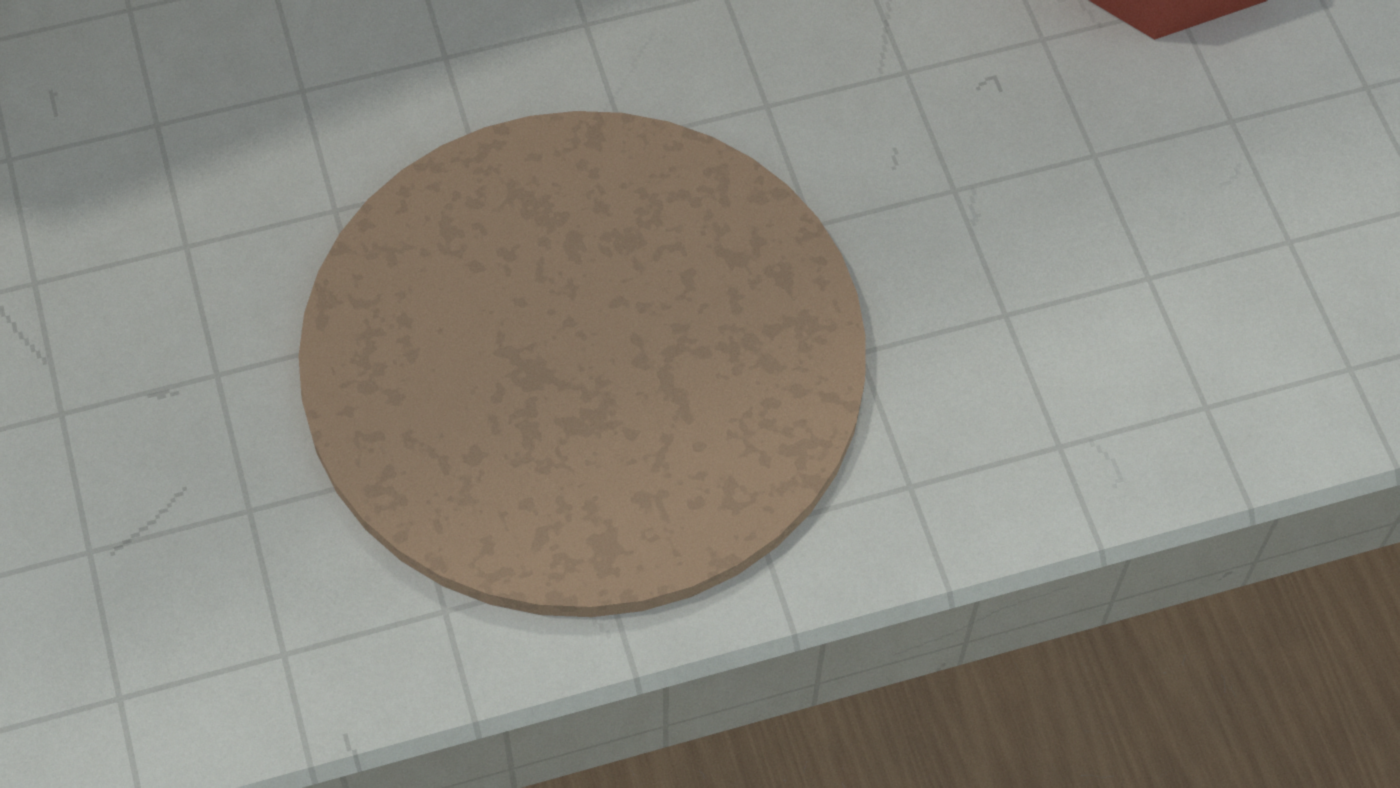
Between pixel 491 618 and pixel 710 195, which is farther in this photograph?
pixel 710 195

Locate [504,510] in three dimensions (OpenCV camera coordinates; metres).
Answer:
(-0.030, 0.018, 0.386)

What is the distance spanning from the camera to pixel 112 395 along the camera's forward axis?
1.308ft

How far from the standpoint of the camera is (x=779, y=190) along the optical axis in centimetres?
41.4

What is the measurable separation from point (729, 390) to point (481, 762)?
6.9 cm

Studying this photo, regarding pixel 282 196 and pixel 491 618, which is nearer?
pixel 491 618

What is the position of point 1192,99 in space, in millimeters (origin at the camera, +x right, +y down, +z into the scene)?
(84, -50, 428)

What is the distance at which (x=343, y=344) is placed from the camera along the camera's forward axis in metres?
0.399

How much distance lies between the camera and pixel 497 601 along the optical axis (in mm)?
381

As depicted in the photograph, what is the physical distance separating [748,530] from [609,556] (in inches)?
0.85

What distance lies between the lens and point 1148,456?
396mm

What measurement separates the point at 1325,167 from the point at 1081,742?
2.732 feet

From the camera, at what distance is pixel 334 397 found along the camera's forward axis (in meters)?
0.395

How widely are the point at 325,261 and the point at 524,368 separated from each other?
0.125 feet

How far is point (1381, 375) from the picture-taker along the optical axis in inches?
15.89

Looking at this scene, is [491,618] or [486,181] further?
[486,181]

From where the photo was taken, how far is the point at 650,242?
0.409 meters

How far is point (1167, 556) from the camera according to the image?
394mm

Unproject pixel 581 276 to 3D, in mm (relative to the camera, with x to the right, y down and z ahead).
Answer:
(-19, -19, 406)

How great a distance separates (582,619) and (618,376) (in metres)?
0.040
